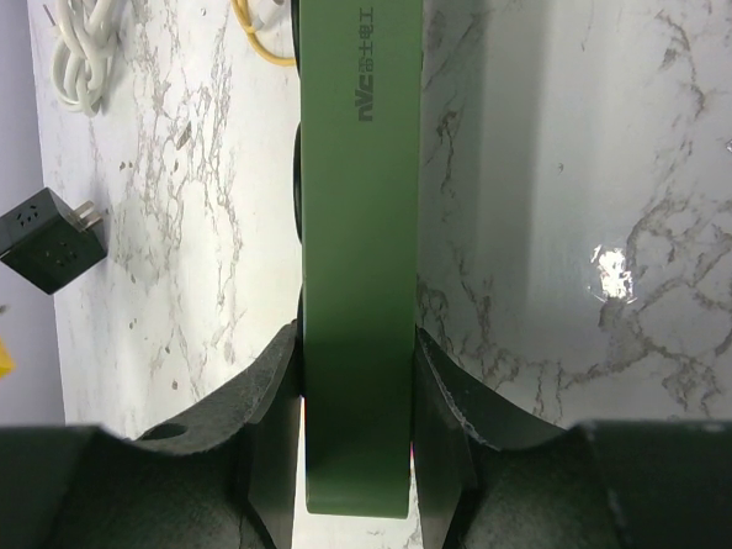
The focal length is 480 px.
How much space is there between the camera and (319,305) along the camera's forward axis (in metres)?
0.120

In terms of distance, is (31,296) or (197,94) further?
(31,296)

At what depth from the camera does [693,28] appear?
0.100 m

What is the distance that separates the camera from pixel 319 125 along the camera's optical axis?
0.364 feet

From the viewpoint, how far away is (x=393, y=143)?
111 millimetres

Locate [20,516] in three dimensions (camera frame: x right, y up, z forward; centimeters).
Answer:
(-2.2, -1.6, 3.1)

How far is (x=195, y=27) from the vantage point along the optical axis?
27.1cm

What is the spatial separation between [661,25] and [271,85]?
0.160 m

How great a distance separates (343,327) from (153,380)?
29.8 centimetres

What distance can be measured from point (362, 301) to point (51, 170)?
0.630 m

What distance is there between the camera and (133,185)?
36.7cm

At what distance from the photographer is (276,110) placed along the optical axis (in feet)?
0.712

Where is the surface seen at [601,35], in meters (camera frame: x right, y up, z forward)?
(0.056, 0.057, 0.113)

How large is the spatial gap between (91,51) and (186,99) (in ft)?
0.359

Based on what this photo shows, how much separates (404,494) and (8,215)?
0.436 meters

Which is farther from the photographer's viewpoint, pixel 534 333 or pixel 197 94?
pixel 197 94

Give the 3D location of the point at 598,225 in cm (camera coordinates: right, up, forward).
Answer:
(5.7, 1.2, 11.7)

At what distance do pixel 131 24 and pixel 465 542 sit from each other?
1.322 feet

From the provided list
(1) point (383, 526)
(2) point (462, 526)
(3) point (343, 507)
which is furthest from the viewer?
(1) point (383, 526)

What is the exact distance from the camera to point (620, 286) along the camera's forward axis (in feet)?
0.376

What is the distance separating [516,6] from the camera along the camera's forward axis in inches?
5.05

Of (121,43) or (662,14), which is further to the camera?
(121,43)

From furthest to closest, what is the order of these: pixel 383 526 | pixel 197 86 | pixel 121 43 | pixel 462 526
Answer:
pixel 121 43 > pixel 197 86 > pixel 383 526 > pixel 462 526
